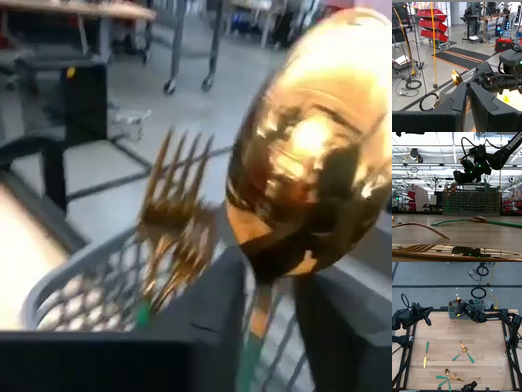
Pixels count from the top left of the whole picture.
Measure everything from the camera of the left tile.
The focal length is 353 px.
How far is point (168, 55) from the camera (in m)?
4.636
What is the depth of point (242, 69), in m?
4.756
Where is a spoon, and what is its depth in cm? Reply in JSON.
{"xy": [322, 142], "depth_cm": 7.0}
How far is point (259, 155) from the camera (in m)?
0.075
